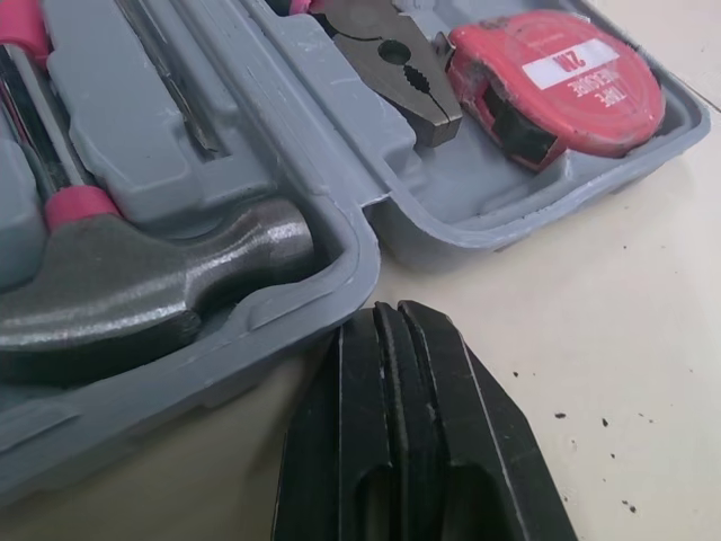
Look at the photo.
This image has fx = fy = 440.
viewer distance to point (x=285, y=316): 6.8 cm
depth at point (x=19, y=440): 5.6 cm
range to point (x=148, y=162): 8.2 cm
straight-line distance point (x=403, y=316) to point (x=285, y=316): 2.2 cm
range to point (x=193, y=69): 9.8 cm
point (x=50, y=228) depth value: 7.4 cm
